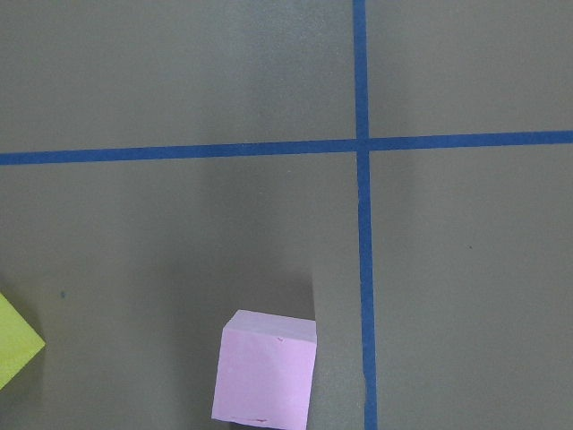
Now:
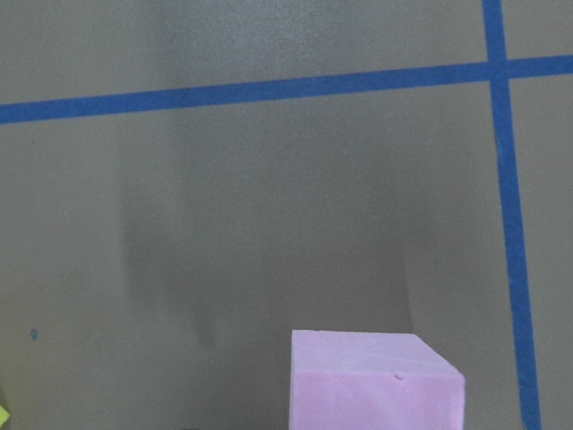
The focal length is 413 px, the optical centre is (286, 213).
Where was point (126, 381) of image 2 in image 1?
[116, 327]
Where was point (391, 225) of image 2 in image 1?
[286, 241]
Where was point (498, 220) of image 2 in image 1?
[356, 243]
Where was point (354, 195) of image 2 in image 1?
[264, 221]
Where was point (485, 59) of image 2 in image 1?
[354, 137]
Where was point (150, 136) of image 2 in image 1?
[139, 176]
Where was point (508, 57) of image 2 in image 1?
[369, 136]
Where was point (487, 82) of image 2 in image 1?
[355, 153]
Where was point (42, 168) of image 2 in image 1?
[72, 192]
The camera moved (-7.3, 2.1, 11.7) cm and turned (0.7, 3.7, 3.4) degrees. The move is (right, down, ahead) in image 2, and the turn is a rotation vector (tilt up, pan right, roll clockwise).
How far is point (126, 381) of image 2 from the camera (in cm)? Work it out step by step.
In image 1: (116, 327)
Lens distortion: small
With the camera's turn undone = (116, 327) rotated by (-0.7, -3.7, -3.4) degrees = (91, 347)
Shift in x = 91 − 126 = -35 px
Pixels from centre = 91 − 286 = -195 px
Depth = (focal length × move right − pixels from centre × move ahead) ÷ shift = (413 × (-7.3) − (-195) × 11.7) ÷ (-35) = (-3014.9 − (-2281.5)) ÷ (-35) = -733.4 ÷ (-35) = 21.0 cm
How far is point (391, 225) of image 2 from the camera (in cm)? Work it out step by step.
In image 1: (286, 241)
Lens distortion: small
With the camera's turn undone = (286, 241) rotated by (-0.7, -3.7, -3.4) degrees = (261, 247)
Shift in x = 261 − 391 = -130 px
Pixels from centre = 261 − 286 = -25 px
Depth = (focal length × move right − pixels from centre × move ahead) ÷ shift = (413 × (-7.3) − (-25) × 11.7) ÷ (-130) = (-3014.9 − (-292.5)) ÷ (-130) = -2722.4 ÷ (-130) = 20.9 cm
